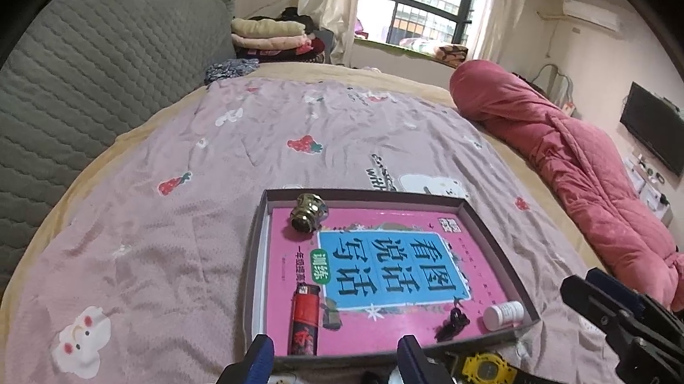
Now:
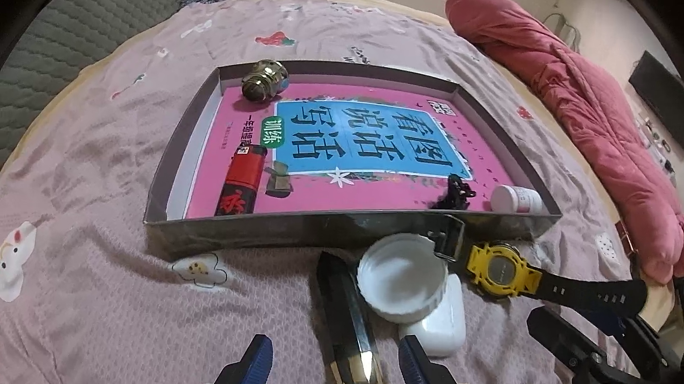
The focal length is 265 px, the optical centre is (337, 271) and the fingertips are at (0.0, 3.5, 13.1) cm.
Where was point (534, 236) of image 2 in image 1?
[518, 336]
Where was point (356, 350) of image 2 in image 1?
out of view
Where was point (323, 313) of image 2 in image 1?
out of view
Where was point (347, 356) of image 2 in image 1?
out of view
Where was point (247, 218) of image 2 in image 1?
[318, 357]
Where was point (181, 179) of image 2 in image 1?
[256, 308]
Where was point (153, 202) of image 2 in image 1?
[245, 335]
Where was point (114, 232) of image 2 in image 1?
[207, 350]
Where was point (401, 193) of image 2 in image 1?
[417, 323]
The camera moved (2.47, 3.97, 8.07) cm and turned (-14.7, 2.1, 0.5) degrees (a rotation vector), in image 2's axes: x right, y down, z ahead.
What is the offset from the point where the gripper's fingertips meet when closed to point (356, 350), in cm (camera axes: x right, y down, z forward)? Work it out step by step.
In image 1: out of view, so can't triangulate
Estimated depth ≈ 12.3 cm
Right of the camera = (x - centre x) · depth / focal length = (356 - 337) · 12.3 / 265 = 0.9 cm
Down from the camera = (y - centre y) · depth / focal length = (350 - 271) · 12.3 / 265 = 3.7 cm
From the fingertips = (right, down, depth) - fingertips = (0.9, 3.7, 12.3) - (0.0, 3.5, 13.1) = (0.9, 0.2, -0.8) cm
Is that point where the fingertips would close? yes
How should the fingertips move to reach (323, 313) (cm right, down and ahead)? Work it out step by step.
In image 1: out of view, so can't triangulate
Estimated depth ≈ 14.7 cm
Right of the camera = (x - centre x) · depth / focal length = (323 - 337) · 14.7 / 265 = -0.8 cm
Down from the camera = (y - centre y) · depth / focal length = (313 - 271) · 14.7 / 265 = 2.3 cm
From the fingertips = (right, down, depth) - fingertips = (-0.8, 2.3, 14.7) - (0.0, 3.5, 13.1) = (-0.8, -1.2, 1.6) cm
Is that point where the fingertips would close? no
